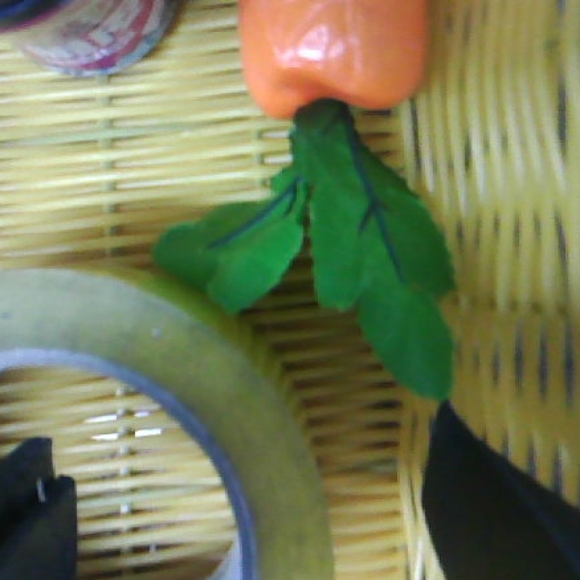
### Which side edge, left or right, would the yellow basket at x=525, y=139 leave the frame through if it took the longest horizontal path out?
left

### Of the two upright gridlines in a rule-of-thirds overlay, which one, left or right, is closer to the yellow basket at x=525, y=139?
right

